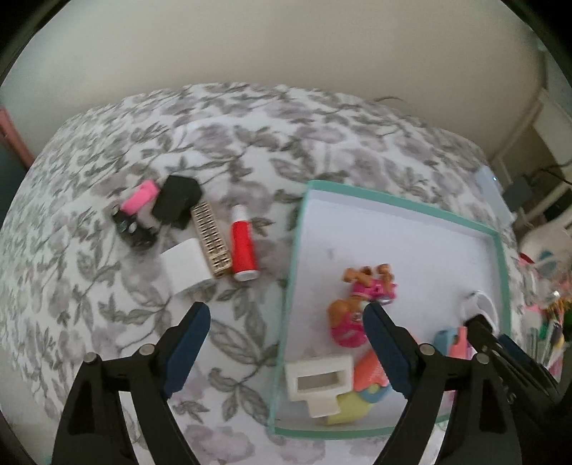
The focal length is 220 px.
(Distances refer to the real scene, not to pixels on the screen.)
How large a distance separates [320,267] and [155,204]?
0.182m

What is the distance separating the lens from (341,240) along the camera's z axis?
217 millimetres

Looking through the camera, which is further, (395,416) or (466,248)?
(466,248)

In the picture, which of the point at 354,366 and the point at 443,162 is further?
the point at 443,162

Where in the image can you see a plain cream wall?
(286,46)

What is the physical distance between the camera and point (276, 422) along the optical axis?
14.9 centimetres

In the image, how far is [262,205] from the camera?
23.3cm

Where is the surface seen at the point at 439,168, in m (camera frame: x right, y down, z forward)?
(0.253, -0.127, 0.278)

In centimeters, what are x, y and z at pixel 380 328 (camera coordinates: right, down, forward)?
(4.2, 3.6, 8.6)

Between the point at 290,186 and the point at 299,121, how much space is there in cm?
13.2

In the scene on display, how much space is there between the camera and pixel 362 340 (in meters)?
0.152

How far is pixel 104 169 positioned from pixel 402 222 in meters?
0.449

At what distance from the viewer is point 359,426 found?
0.479 feet

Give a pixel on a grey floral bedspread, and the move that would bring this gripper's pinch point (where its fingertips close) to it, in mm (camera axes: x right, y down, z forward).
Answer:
(251, 135), offset (-47, -188, 145)

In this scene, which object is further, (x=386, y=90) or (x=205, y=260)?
(x=386, y=90)

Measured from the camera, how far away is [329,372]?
0.152m

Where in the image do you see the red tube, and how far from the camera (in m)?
[244, 251], 0.187 m

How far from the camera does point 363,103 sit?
0.332 m

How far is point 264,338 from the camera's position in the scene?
0.182 meters

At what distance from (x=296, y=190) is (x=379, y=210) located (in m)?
0.097
